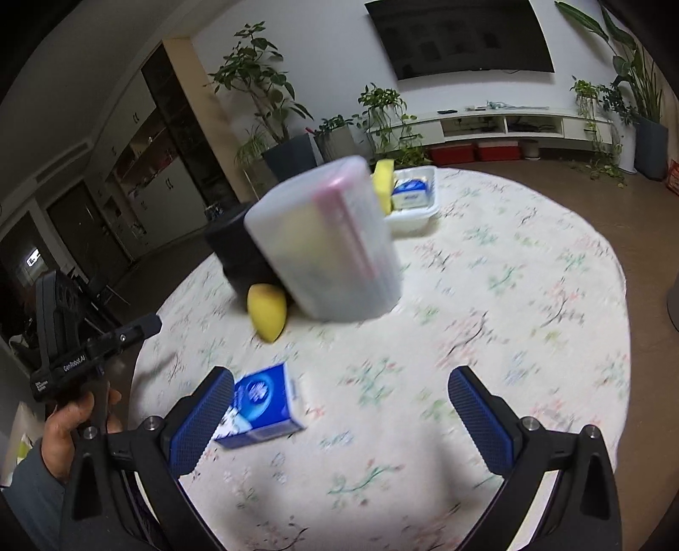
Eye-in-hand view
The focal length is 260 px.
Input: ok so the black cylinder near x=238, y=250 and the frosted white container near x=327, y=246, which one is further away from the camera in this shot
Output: The black cylinder.
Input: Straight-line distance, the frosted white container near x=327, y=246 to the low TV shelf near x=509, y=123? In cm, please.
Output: 210.6 centimetres.
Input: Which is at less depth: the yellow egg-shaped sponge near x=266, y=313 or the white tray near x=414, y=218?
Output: The yellow egg-shaped sponge.
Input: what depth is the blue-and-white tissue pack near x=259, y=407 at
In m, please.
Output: 0.169 metres.
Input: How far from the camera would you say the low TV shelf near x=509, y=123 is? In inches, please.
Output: 51.8 inches.
